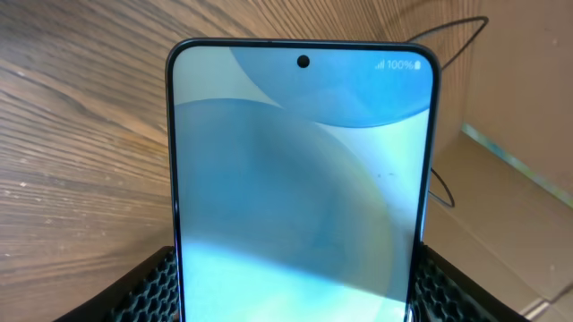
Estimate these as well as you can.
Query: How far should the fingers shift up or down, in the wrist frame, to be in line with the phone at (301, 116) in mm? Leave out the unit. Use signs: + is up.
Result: 47
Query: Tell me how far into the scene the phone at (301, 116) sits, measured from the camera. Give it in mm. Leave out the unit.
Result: 82
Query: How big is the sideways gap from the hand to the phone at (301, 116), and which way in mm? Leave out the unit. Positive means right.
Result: 5
